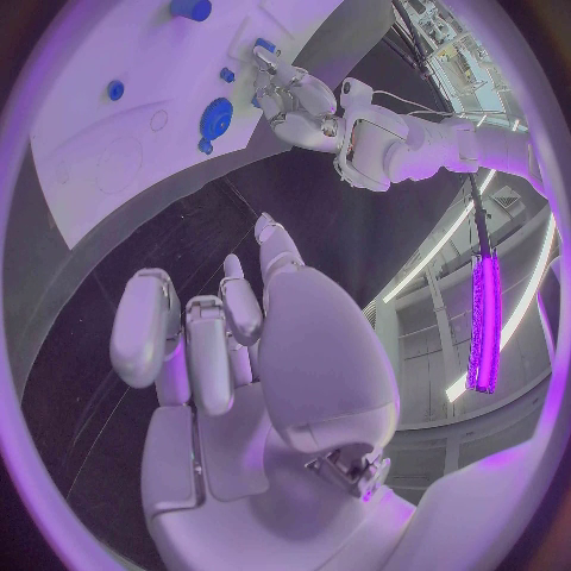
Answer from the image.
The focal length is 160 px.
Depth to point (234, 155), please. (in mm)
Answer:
approx. 349 mm
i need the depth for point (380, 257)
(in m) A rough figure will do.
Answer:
approx. 1.07 m
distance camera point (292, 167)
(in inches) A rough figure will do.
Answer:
approx. 33 in
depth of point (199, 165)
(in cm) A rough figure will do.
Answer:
approx. 26 cm
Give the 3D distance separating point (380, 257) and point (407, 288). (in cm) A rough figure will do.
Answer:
approx. 223 cm
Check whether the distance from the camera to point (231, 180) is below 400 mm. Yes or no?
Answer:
no
